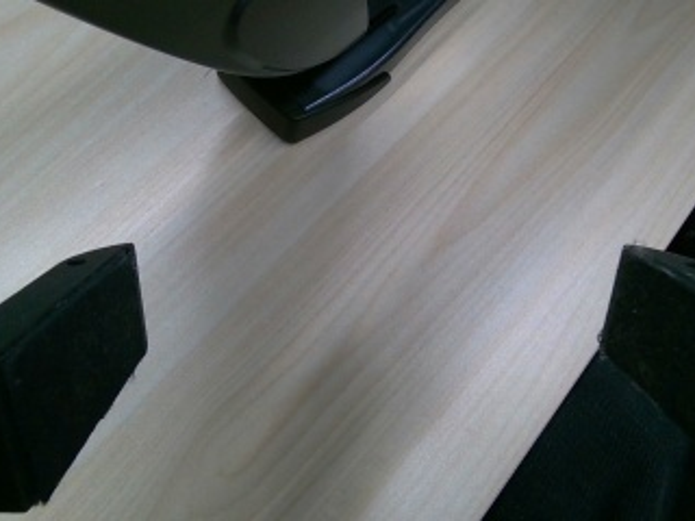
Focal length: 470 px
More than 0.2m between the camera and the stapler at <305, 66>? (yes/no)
No.

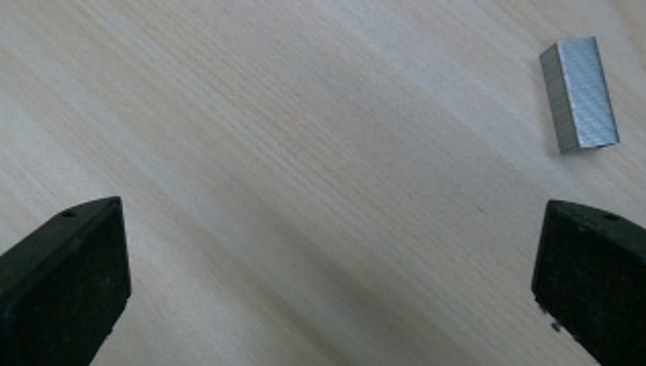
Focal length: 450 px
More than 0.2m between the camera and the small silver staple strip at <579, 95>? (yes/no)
No.

